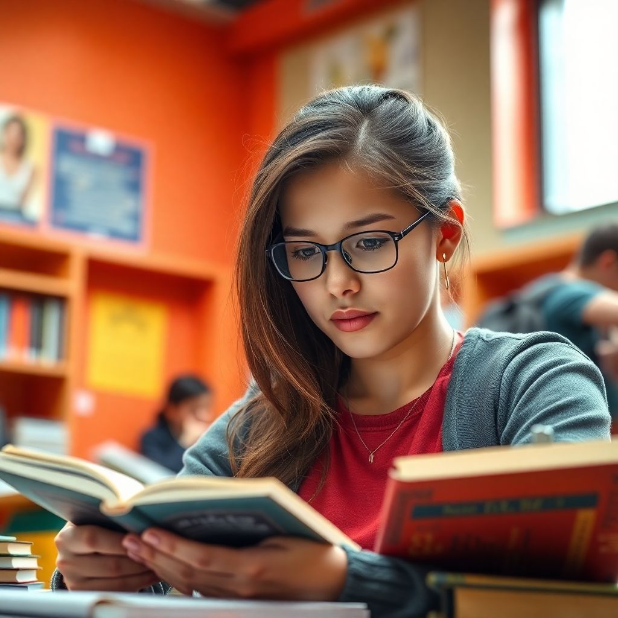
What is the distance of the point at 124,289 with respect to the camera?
493cm

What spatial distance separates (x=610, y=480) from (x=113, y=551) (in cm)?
48

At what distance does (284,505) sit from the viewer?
720 millimetres

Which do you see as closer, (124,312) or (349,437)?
(349,437)

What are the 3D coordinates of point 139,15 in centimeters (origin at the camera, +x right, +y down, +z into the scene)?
(-93, -161, 526)

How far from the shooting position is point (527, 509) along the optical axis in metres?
0.72

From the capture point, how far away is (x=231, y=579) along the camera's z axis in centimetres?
79

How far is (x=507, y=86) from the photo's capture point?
4395mm

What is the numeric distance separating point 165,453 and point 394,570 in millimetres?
3864

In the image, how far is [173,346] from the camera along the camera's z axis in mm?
5102

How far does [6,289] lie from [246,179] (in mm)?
2882

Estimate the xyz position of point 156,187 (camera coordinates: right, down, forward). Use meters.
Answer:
(-0.82, -0.65, 5.16)

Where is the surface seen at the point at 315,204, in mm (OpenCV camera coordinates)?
(9, -137, 1261)

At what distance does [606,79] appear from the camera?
13.6 feet

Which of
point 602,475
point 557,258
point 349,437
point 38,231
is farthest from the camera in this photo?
point 38,231

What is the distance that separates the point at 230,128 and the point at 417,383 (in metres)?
4.46

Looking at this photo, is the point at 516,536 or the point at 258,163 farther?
the point at 258,163

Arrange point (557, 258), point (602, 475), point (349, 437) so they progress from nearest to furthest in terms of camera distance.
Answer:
point (602, 475) < point (349, 437) < point (557, 258)

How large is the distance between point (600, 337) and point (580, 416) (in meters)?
1.98

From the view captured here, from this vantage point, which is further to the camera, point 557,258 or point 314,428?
point 557,258

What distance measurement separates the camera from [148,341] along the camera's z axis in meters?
4.98

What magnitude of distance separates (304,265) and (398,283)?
140 millimetres

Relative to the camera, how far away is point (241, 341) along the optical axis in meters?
1.44
